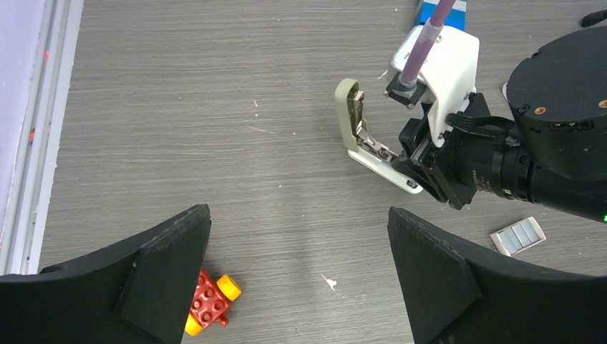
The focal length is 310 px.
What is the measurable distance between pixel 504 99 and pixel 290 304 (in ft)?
1.330

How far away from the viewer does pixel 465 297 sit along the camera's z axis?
0.078m

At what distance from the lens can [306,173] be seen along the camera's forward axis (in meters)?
0.387

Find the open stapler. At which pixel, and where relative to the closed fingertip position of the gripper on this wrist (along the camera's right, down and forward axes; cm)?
[358, 129], offset (6.6, -6.7, 20.2)

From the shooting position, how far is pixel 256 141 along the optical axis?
0.396m

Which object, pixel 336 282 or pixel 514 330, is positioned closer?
pixel 514 330

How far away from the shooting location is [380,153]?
36.6cm

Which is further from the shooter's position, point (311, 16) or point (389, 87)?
point (311, 16)

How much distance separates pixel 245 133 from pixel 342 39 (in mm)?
203

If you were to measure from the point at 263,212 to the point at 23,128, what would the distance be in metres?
0.347

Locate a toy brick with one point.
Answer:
(210, 304)

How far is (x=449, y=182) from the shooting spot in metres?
0.249

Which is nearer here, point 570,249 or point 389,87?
point 389,87

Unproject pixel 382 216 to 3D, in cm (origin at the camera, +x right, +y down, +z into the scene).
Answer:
(9.6, 5.4, 37.7)

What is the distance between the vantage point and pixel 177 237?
0.110m

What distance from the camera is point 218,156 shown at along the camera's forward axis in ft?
1.267

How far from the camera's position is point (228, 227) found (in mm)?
361

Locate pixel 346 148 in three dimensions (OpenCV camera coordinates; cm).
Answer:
(5.5, -3.1, 40.0)

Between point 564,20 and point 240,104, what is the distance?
0.533 m
